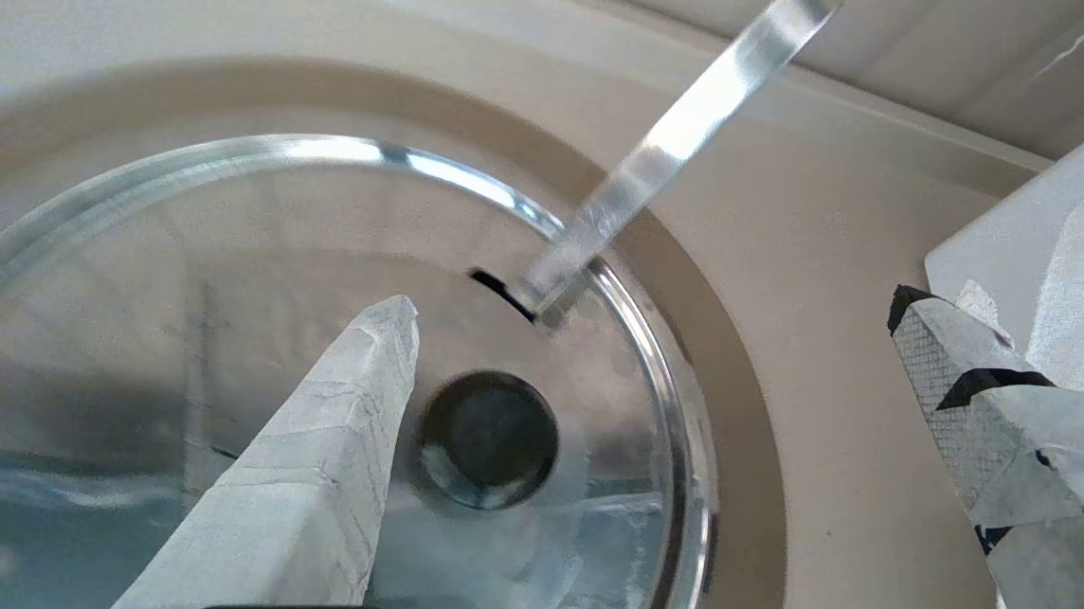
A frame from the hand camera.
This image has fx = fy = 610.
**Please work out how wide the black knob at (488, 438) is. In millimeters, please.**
46

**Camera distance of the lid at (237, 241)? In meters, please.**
0.201

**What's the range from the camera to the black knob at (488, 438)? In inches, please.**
8.0

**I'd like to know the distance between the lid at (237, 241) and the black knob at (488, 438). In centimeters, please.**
10.6

